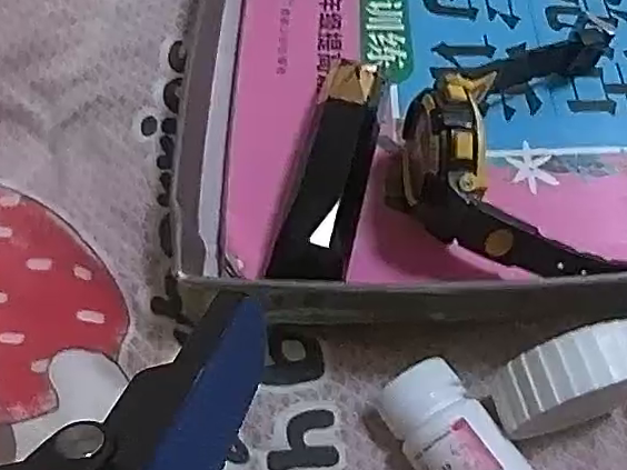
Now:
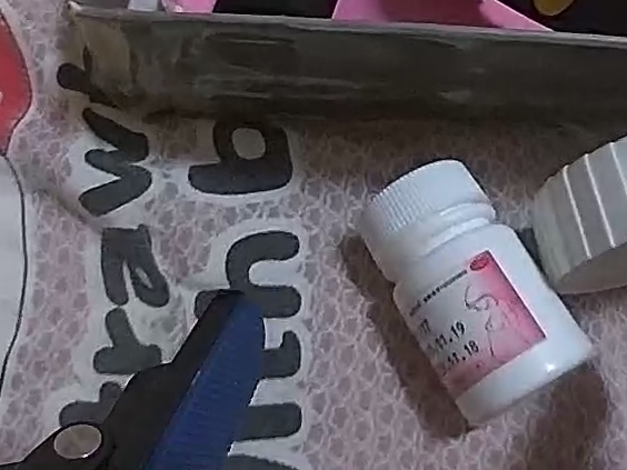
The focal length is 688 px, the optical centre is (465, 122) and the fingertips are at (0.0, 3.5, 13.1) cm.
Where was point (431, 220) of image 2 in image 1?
[425, 400]
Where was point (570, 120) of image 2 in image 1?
[518, 321]
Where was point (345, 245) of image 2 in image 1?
[366, 416]
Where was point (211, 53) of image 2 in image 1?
[273, 302]
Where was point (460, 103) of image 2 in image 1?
[440, 319]
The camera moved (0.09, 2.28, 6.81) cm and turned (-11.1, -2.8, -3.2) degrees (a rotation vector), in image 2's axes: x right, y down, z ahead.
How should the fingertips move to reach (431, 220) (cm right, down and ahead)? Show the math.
Match in image 1: (425, 400)
Lens distortion: too large to triangulate
Estimated depth ≈ 12.4 cm
Right of the camera = (x - centre x) · depth / focal length = (431 - 465) · 12.4 / 688 = -0.6 cm
Down from the camera = (y - centre y) · depth / focal length = (220 - 122) · 12.4 / 688 = 1.8 cm
From the fingertips = (right, down, depth) - fingertips = (-0.6, 1.8, 12.4) - (0.0, 3.5, 13.1) = (-0.6, -1.7, -0.7) cm
Is that point where the fingertips would close? maybe
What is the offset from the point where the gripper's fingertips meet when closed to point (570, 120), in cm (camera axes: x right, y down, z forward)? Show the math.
Match in image 1: (518, 321)
Lens distortion: too large to triangulate
Estimated depth ≈ 14.8 cm
Right of the camera = (x - centre x) · depth / focal length = (570 - 465) · 14.8 / 688 = 2.3 cm
Down from the camera = (y - centre y) · depth / focal length = (120 - 122) · 14.8 / 688 = 0.0 cm
From the fingertips = (right, down, depth) - fingertips = (2.3, 0.0, 14.8) - (0.0, 3.5, 13.1) = (2.3, -3.5, 1.7) cm
Is that point where the fingertips would close? no
